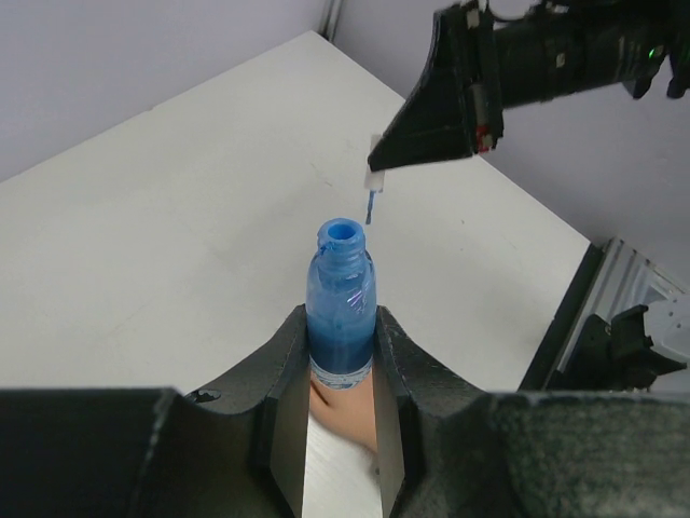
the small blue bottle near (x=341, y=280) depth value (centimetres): 10.8
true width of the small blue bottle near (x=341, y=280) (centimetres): 1.9
